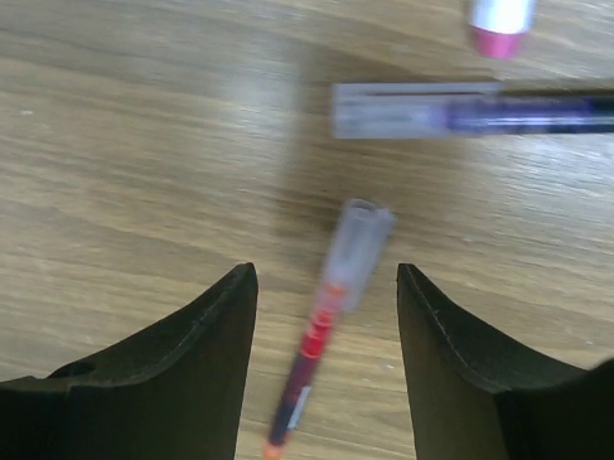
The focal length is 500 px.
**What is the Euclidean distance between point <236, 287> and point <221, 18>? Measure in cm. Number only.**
7.1

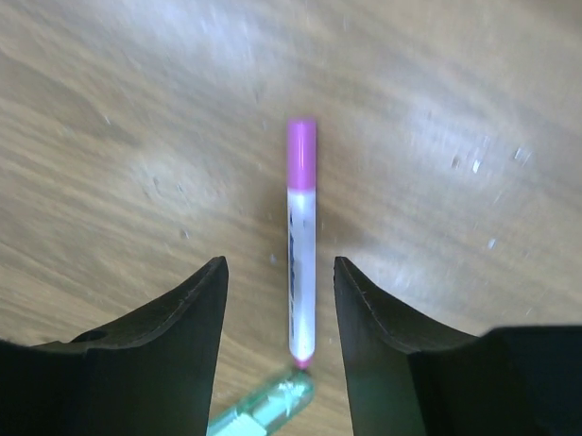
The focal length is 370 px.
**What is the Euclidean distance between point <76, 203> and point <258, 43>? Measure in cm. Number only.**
11.8

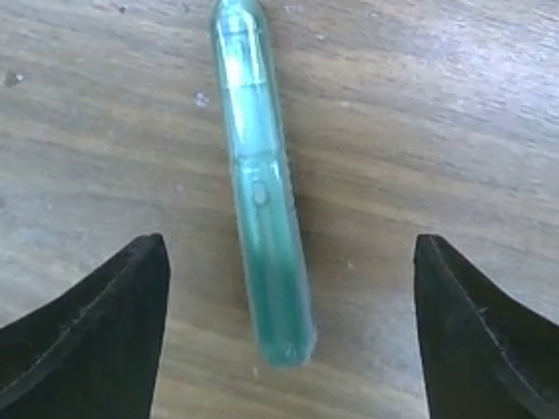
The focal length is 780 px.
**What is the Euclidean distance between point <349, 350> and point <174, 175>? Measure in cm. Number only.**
6.2

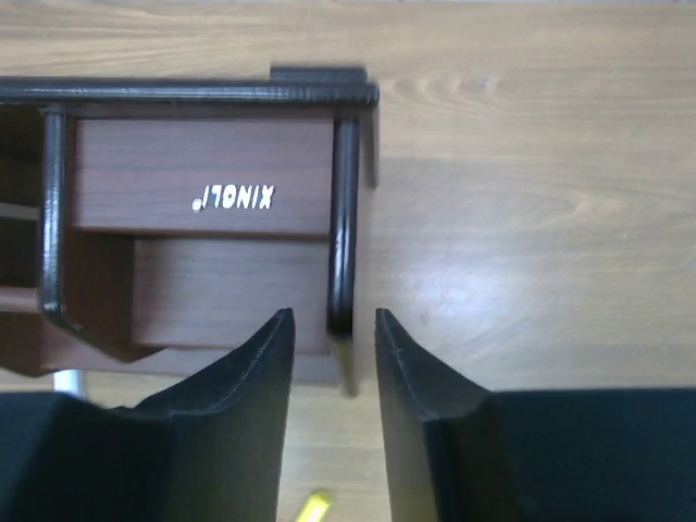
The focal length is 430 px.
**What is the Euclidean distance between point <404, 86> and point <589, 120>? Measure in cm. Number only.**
12.1

